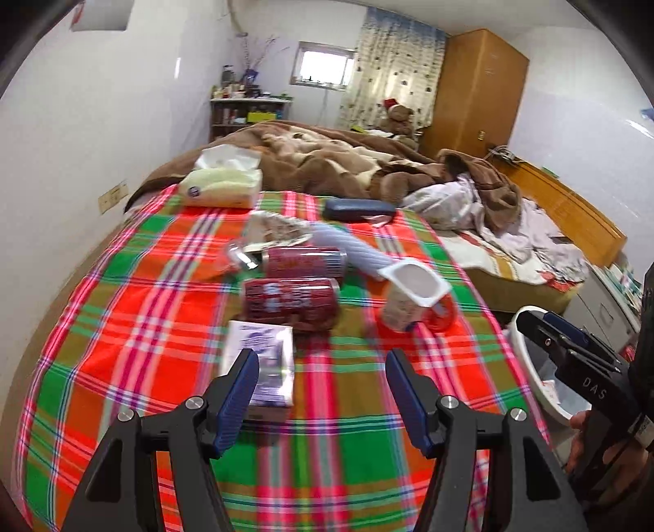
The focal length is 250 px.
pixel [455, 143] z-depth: 5 ft.
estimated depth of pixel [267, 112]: 6 ft.
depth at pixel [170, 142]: 4 ft.
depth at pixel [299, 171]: 2 ft.
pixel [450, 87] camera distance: 5 ft.
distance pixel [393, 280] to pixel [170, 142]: 6 ft.
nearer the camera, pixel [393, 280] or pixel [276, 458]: Pixel [276, 458].
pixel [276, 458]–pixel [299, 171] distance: 2 ft.
